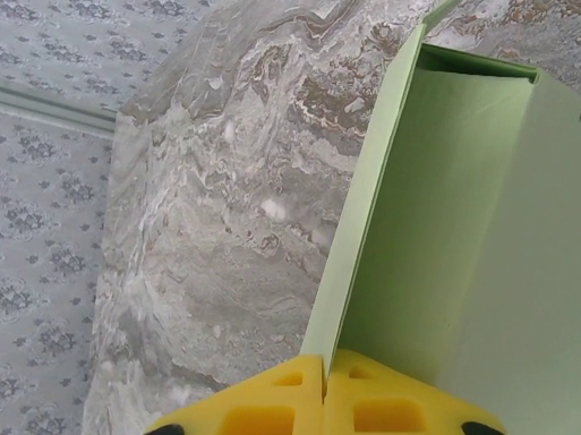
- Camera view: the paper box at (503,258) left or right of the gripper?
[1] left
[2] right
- [2]
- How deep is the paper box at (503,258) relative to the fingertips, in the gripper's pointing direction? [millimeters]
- 11 mm
